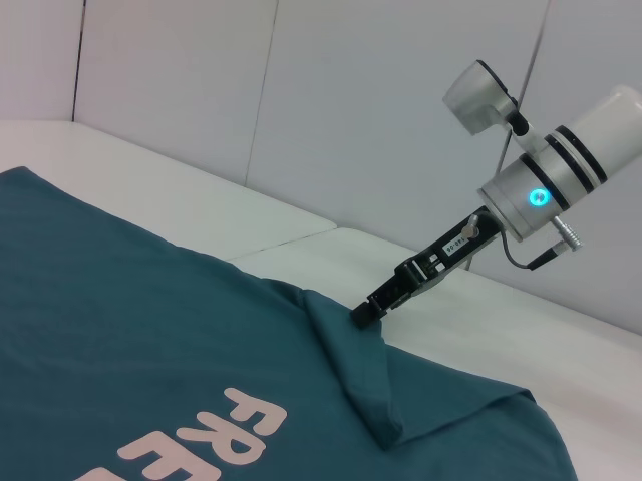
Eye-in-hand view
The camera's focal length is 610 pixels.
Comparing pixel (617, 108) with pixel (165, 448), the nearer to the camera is pixel (165, 448).
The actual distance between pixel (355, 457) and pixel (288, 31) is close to 69.7 cm.
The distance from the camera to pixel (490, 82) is 46.9 cm.
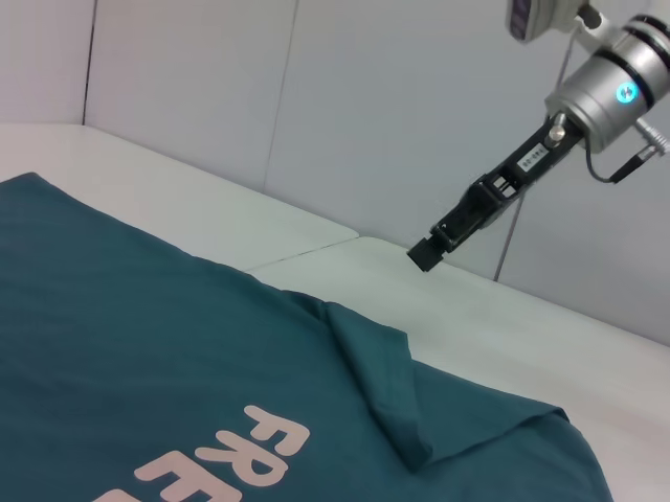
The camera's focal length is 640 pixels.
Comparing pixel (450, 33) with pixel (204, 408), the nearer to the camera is pixel (204, 408).
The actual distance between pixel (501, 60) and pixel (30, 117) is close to 74.7 cm.
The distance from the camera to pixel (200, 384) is 43.3 cm.
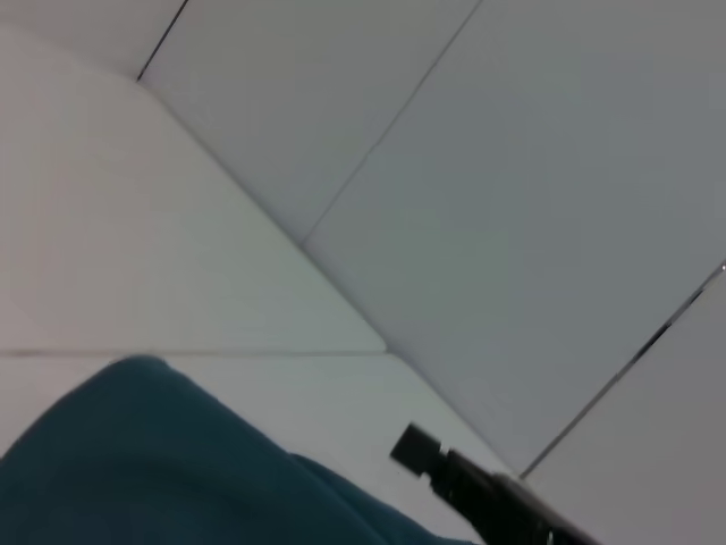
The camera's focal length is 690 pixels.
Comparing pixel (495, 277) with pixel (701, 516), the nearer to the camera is pixel (701, 516).
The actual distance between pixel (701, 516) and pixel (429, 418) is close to 26.1 cm.
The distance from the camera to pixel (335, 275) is 84.7 cm.
